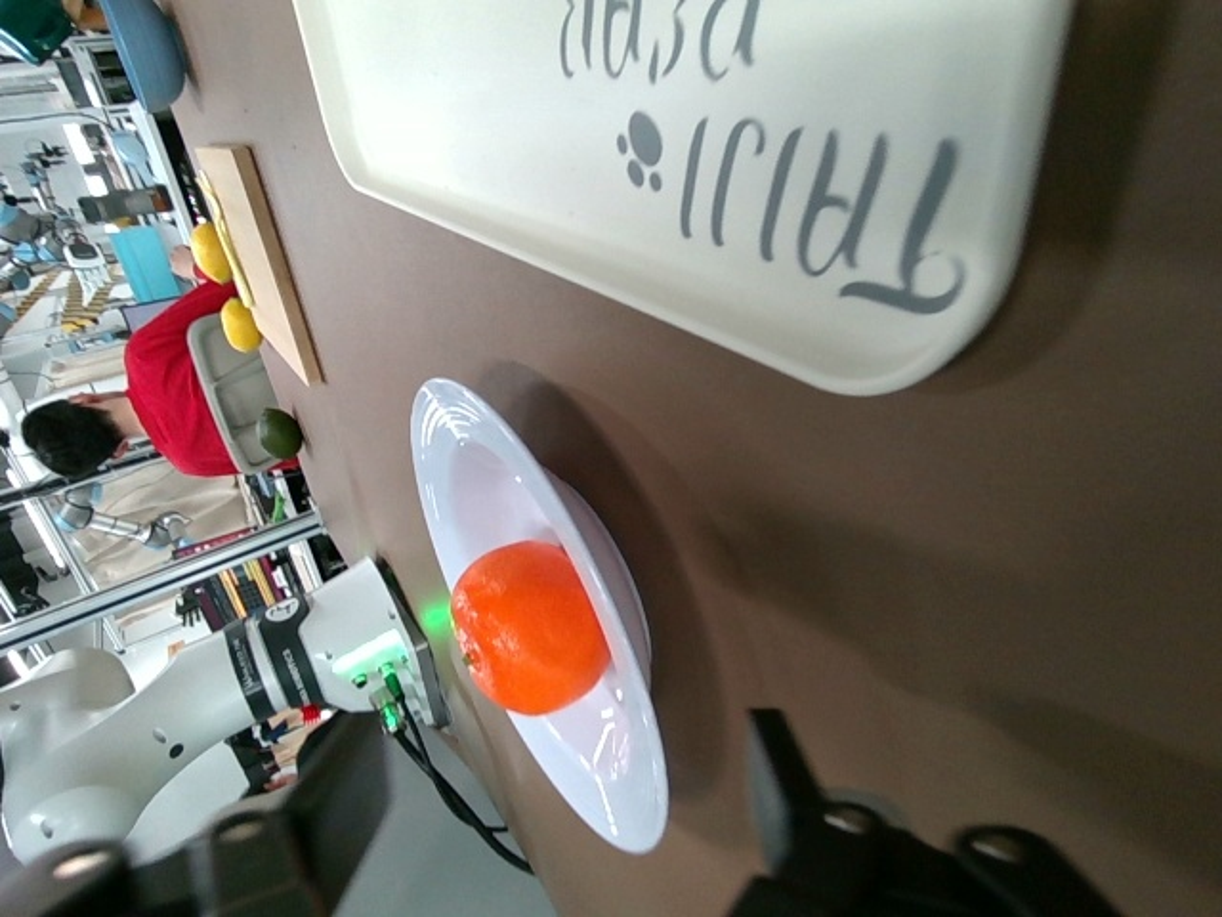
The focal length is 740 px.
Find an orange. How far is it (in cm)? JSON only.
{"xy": [527, 629], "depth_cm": 28.9}
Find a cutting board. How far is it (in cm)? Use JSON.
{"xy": [231, 182], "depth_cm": 74.9}
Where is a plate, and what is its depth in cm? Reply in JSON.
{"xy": [489, 497], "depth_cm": 35.9}
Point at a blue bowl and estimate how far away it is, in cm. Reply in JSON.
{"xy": [146, 37], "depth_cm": 79.6}
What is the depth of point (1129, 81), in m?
0.10
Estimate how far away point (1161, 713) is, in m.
0.13
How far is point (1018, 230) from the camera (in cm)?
11.6
